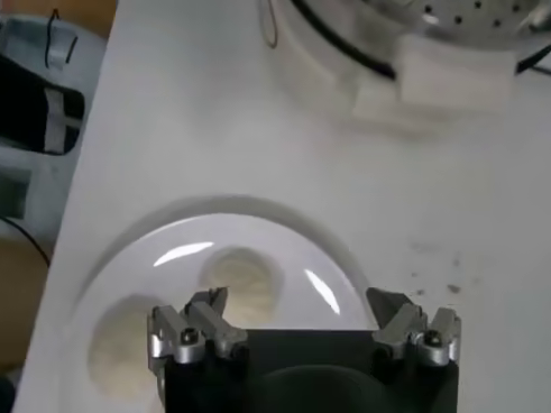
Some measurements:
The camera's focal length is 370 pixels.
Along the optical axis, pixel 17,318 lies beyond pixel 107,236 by 714 mm.
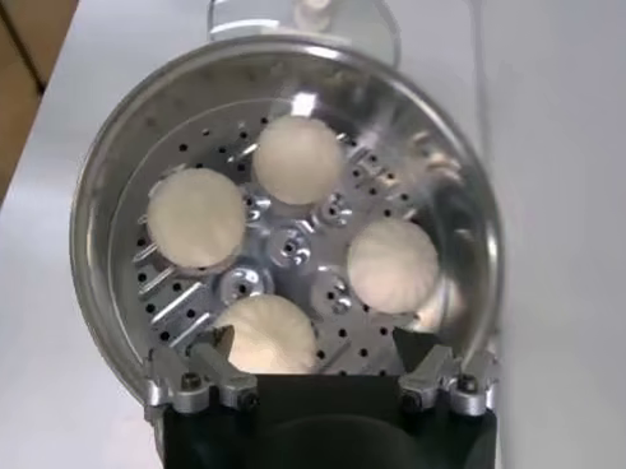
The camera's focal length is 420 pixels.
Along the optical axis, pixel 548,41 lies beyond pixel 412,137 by 330 mm.
